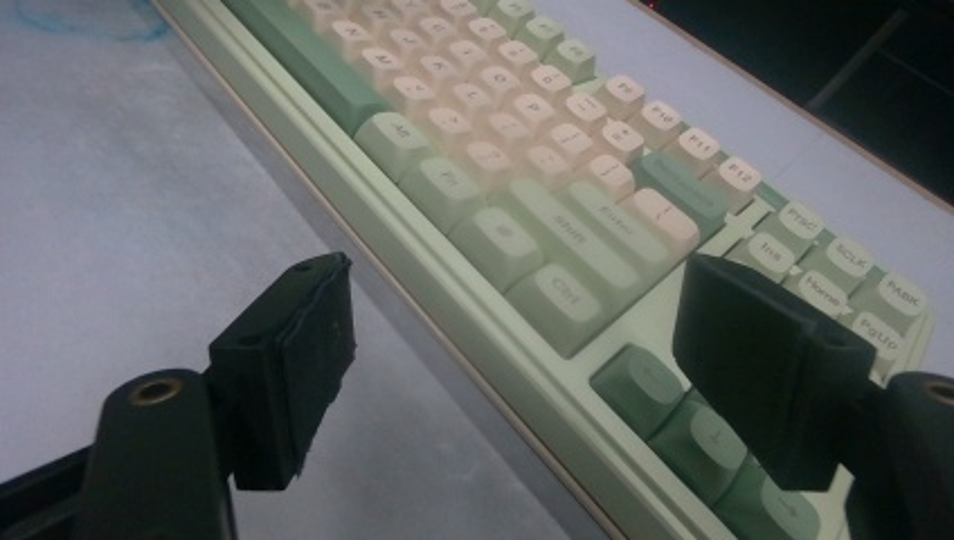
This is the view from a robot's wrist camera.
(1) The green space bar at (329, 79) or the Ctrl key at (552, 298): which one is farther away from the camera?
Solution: the green space bar
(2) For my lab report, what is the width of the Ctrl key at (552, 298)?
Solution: roughly 21 millimetres
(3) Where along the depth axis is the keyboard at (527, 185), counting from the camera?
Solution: roughly 146 millimetres
